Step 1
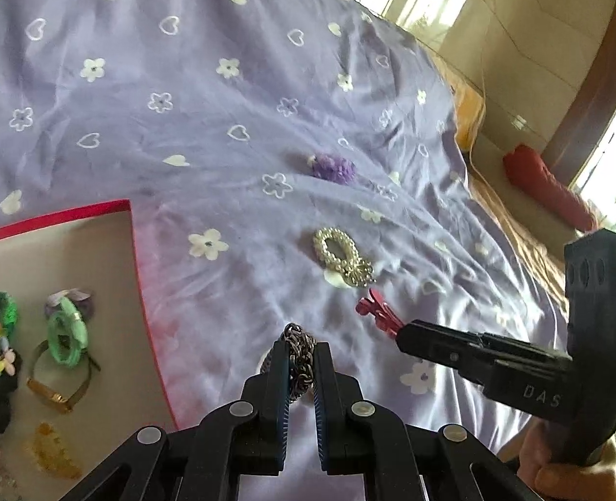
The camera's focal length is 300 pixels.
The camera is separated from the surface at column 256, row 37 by 18 inches.
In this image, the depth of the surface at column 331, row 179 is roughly 19 inches.
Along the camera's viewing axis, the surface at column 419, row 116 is 27 inches out.
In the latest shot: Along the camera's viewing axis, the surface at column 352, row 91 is 23 inches out.
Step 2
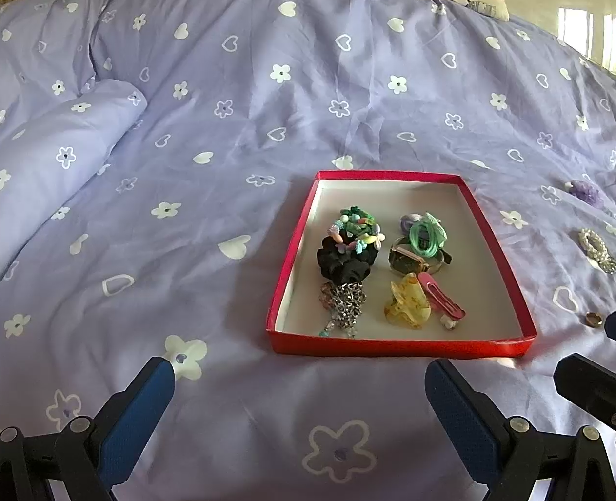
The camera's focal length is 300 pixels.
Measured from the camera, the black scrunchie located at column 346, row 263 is 10 inches away.
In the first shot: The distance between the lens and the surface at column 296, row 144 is 21 inches.
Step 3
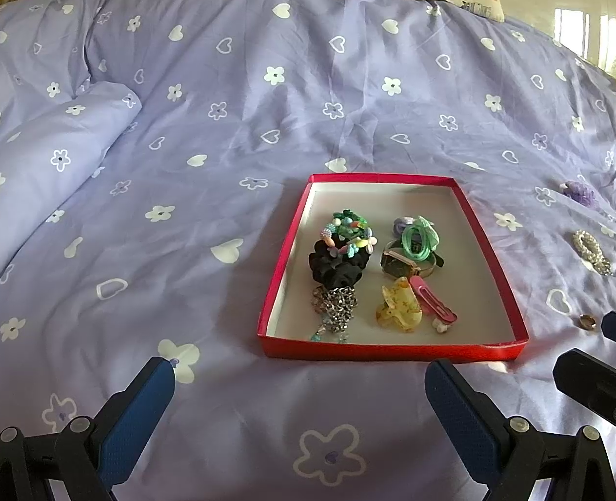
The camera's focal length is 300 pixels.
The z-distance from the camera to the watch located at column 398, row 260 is 11 inches.
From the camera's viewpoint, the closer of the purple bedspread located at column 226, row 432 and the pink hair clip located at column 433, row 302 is the purple bedspread.
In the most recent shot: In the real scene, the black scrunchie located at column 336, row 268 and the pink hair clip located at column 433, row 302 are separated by 4 inches, point to point.
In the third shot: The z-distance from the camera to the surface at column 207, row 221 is 14 inches.
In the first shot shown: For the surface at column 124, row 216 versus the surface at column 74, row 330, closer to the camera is the surface at column 74, row 330.
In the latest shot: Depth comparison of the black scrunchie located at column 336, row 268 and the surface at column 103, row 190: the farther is the surface at column 103, row 190.
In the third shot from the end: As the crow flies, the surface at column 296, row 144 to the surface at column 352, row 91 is 8 inches.
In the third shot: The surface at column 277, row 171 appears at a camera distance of 18 inches.
